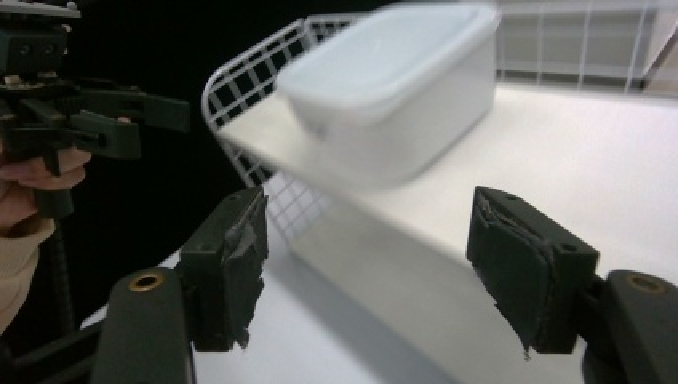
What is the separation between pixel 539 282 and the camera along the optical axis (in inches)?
2.66

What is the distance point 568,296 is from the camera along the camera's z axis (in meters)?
0.066

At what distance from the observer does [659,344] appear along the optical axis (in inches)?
1.92

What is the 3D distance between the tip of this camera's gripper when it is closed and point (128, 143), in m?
0.182

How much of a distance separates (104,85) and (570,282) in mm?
354

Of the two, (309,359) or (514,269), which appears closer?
(514,269)

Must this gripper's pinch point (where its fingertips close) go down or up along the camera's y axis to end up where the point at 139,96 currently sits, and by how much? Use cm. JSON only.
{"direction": "up", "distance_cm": 8.3}

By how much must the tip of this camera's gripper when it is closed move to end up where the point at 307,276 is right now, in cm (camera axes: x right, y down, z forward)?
(-4.7, 10.0, 32.6)

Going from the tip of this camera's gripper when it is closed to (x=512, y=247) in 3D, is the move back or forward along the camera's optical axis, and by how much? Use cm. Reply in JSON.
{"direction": "back", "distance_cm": 3.5}

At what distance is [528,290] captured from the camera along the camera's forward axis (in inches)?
2.80

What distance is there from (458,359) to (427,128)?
213 mm

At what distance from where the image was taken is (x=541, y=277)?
0.067m

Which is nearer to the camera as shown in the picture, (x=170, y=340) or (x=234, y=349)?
(x=170, y=340)

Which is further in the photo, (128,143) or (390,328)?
(390,328)

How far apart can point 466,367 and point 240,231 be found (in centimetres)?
29.8

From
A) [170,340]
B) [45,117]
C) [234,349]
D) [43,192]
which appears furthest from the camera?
[234,349]

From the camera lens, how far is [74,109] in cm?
26.6

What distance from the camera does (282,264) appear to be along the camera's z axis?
0.465 m

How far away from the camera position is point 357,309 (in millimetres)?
383

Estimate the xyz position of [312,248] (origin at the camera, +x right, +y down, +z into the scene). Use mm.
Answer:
(-34, 76, 466)

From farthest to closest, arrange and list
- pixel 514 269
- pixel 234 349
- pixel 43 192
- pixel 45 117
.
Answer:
pixel 234 349 → pixel 43 192 → pixel 45 117 → pixel 514 269

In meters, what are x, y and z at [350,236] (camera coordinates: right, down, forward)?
(0.016, 0.058, 0.457)

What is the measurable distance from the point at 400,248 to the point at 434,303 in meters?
0.080

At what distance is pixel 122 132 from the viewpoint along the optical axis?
21.5 centimetres

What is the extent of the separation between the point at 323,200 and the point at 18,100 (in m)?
0.359

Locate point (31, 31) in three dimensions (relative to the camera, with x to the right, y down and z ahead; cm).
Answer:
(-22.6, -11.8, 25.4)

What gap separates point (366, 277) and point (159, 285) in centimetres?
35.3
